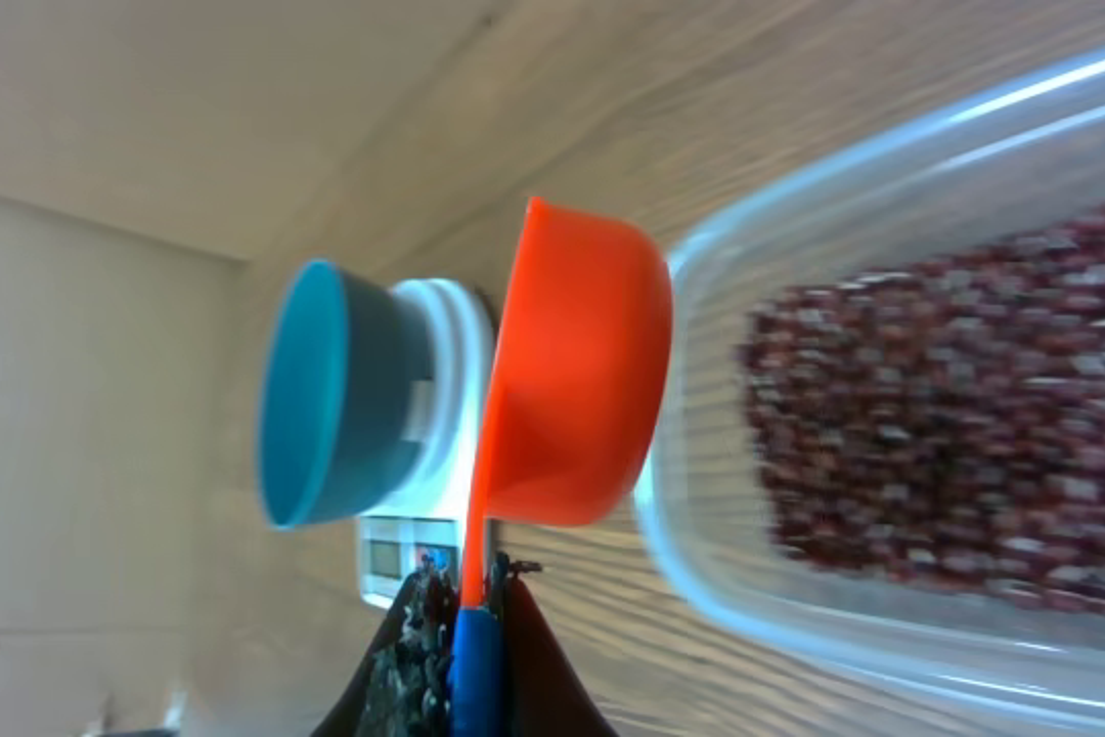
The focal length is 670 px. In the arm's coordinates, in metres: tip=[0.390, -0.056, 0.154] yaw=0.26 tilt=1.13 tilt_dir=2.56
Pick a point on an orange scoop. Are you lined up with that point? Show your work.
Orange scoop: at (576, 389)
Spot straight below the gripper: (925, 598)
Offset right in the picture ≈ 0.001 m
Offset up in the picture ≈ 0.036 m
Picture right, in the arm's axes = (cos(yaw), sin(yaw)) = (cos(0.26), sin(0.26)) = (0.966, 0.257)
Picture up, in the arm's axes = (-sin(yaw), cos(yaw)) = (-0.257, 0.966)
Move = offset right * picture right + offset up * picture up = 0.001 * (0.966, 0.257) + 0.036 * (-0.257, 0.966) = (-0.008, 0.035) m
Goal = tip + move = (0.390, -0.056) + (-0.008, 0.035) = (0.382, -0.021) m
Distance to move = sqrt((-0.008)^2 + 0.035^2) = 0.036 m
Lined up (within 0.02 m)? 0.036 >= 0.02, so no
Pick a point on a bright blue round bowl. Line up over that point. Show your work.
Bright blue round bowl: at (352, 351)
Spot straight below the gripper: (925, 598)
Offset right in the picture ≈ -0.226 m
Offset up in the picture ≈ 0.119 m
Picture right, in the arm's axes = (cos(yaw), sin(yaw)) = (cos(0.26), sin(0.26)) = (0.966, 0.257)
Picture up, in the arm's axes = (-sin(yaw), cos(yaw)) = (-0.257, 0.966)
Move = offset right * picture right + offset up * picture up = -0.226 * (0.966, 0.257) + 0.119 * (-0.257, 0.966) = (-0.249, 0.057) m
Goal = tip + move = (0.390, -0.056) + (-0.249, 0.057) = (0.141, 0.001) m
Distance to move = sqrt((-0.249)^2 + 0.057^2) = 0.255 m
Lined up to begin with (within 0.02 m)? 0.255 >= 0.02, so no
